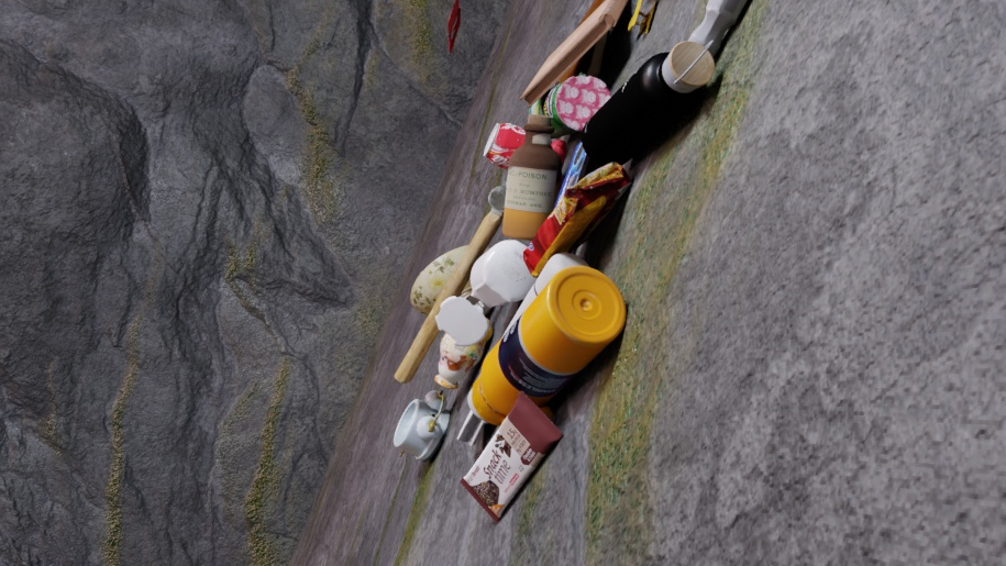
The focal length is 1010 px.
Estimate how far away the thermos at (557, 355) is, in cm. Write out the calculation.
Edge pixels: (610, 278), (481, 418)
True span across the line of sight ≈ 18.0 cm
Span in the image = √((610 − 481)² + (418 − 278)²) = 190 px
Distance from the camera = focal length × true span / span in the image = 1010 × 18.0 / 190 = 95.7 cm
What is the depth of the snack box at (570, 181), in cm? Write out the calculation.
Edge pixels: (580, 140), (575, 246)
True span across the line of sight ≈ 12.6 cm
Span in the image = √((580 − 575)² + (246 − 140)²) = 106 px
Distance from the camera = focal length × true span / span in the image = 1010 × 12.6 / 106 = 120.1 cm
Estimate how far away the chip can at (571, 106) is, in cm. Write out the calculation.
Edge pixels: (599, 78), (556, 130)
True span across the line of sight ≈ 9.0 cm
Span in the image = √((599 − 556)² + (130 − 78)²) = 67 px
Distance from the camera = focal length × true span / span in the image = 1010 × 9.0 / 67 = 135.7 cm
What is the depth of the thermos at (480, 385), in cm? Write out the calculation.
Edge pixels: (567, 252), (478, 417)
True span across the line of sight ≈ 19.9 cm
Span in the image = √((567 − 478)² + (417 − 252)²) = 187 px
Distance from the camera = focal length × true span / span in the image = 1010 × 19.9 / 187 = 107.5 cm
